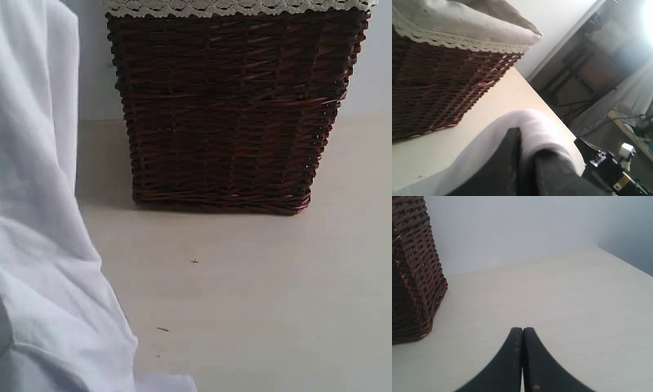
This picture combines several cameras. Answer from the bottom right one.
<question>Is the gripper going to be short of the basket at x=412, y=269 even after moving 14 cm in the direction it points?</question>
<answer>Yes.</answer>
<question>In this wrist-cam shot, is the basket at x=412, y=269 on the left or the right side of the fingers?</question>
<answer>left</answer>
